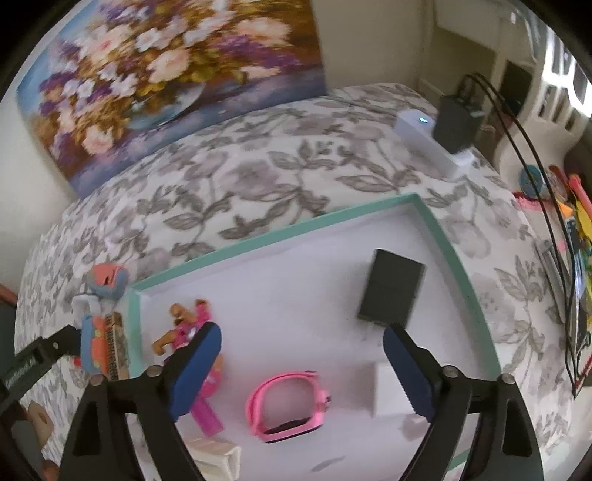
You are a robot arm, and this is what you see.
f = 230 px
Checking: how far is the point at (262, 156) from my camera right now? Approximately 26.6cm.
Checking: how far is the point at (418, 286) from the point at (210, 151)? 31.8cm
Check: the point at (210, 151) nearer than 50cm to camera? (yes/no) Yes
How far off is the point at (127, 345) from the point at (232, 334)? Approximately 14.1cm.
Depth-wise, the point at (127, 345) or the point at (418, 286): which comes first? It looks like the point at (418, 286) is nearer.
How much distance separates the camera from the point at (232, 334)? Around 17.8cm.
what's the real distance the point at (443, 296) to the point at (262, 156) About 25.7cm apart.
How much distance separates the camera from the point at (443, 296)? It's about 16.7cm away.
